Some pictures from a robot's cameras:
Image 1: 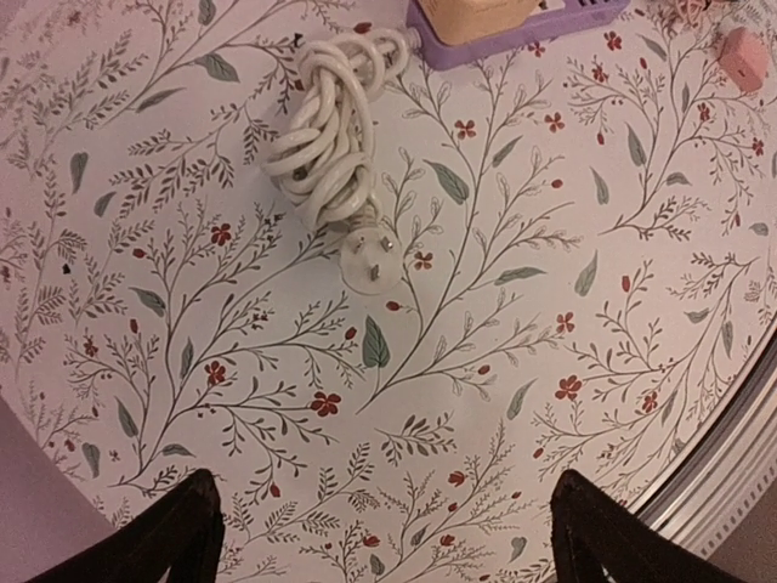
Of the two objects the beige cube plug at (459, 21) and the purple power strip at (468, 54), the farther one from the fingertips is the purple power strip.
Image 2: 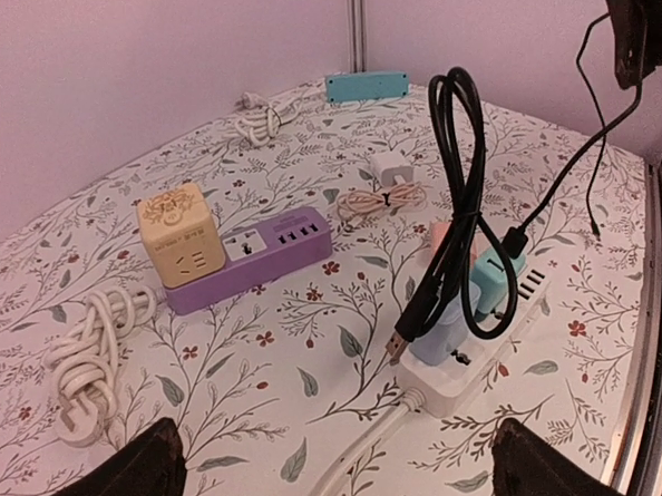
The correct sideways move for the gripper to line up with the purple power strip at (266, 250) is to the left.
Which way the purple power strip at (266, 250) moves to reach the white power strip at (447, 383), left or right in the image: right.
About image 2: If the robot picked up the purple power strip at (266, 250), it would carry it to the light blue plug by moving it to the right in the frame.
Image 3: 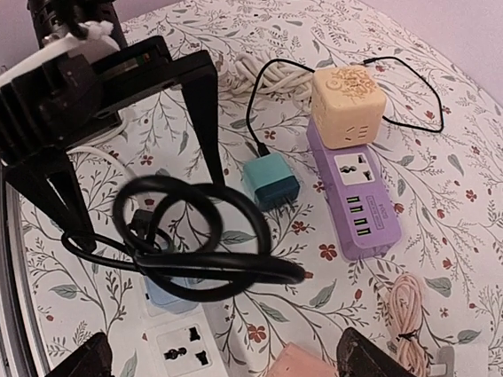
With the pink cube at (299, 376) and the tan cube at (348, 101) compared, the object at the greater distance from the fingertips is the tan cube.
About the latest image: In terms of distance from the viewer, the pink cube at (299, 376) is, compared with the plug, closer.
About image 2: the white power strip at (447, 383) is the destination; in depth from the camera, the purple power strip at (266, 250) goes closer
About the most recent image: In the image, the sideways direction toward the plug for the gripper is right.
